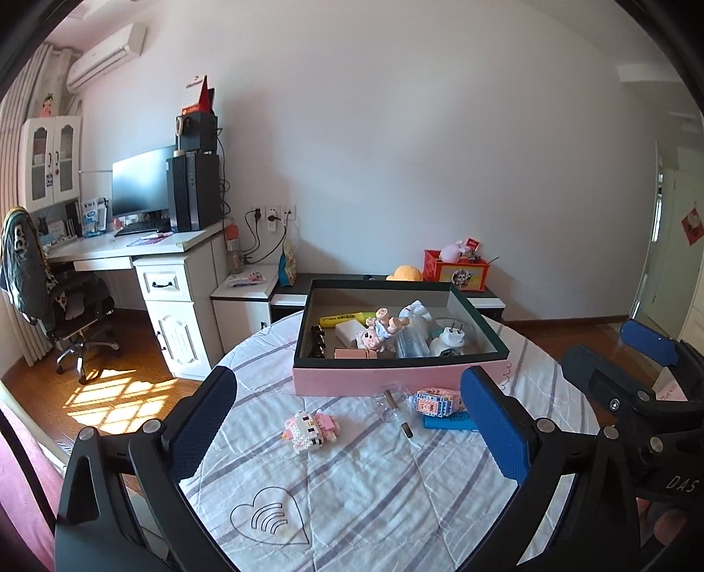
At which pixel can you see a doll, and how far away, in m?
(381, 330), 0.341 m

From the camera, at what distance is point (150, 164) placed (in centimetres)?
109.7

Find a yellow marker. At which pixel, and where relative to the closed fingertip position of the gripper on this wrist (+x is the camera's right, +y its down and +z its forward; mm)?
(346, 318), offset (0, 13, 325)

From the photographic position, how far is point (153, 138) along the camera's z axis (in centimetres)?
117.1

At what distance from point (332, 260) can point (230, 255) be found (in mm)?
569

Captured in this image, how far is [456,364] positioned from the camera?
305mm

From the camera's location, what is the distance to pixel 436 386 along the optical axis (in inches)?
12.44

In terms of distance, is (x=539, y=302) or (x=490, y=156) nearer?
(x=490, y=156)

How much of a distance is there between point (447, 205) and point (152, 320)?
5.452 feet

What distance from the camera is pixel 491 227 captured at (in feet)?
4.773

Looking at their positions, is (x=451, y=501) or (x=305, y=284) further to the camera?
(x=305, y=284)

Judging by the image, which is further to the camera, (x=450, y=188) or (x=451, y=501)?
(x=450, y=188)

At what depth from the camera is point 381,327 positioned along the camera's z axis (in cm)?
34.2

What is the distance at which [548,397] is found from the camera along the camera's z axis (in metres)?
0.284

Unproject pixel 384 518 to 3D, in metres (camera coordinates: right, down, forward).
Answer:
(0.033, 0.197, 0.171)

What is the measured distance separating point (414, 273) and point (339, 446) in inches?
43.57

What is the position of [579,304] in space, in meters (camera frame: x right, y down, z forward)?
(2.007, 0.123, 1.689)

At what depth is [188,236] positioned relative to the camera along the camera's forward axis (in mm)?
1020

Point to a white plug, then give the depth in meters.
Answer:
[449, 341], 0.342 meters

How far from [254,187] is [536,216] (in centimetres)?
175.6
